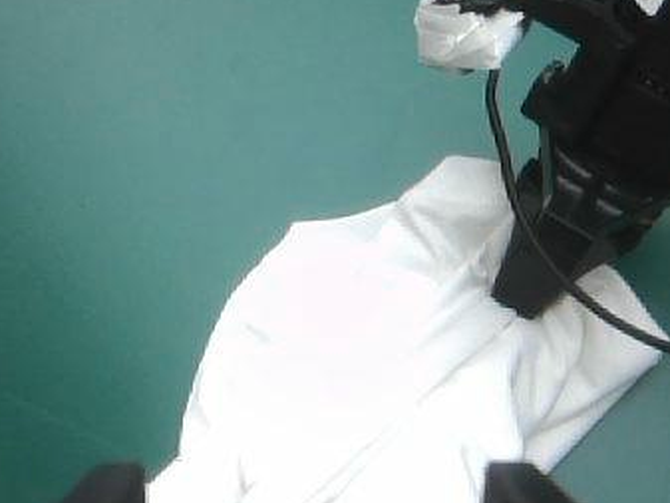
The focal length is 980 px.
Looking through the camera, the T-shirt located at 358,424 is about 0.44 m away.
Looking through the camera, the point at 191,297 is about 0.49 m away.
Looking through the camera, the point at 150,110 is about 0.54 m away.
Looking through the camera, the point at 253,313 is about 0.47 m away.
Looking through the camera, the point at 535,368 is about 0.45 m away.
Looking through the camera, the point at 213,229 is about 0.50 m away.
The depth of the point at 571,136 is 0.39 m.
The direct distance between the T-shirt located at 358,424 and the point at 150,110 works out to 0.22 m.
